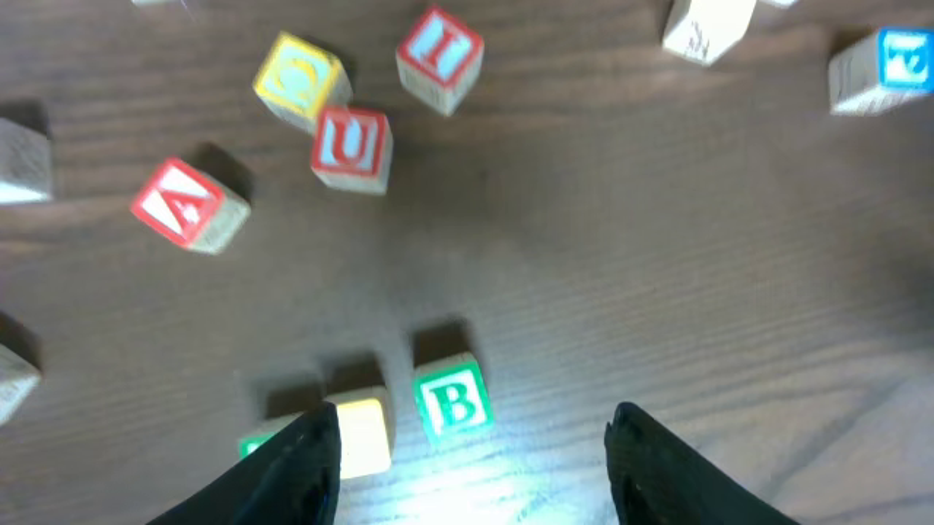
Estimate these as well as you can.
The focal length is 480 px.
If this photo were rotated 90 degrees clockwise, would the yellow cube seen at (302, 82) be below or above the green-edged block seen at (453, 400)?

above

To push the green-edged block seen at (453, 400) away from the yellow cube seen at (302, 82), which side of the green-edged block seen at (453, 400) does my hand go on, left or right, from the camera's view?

left

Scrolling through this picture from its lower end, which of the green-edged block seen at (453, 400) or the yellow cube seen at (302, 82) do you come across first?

the green-edged block

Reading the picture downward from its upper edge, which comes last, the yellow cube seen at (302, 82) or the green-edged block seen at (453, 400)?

the green-edged block

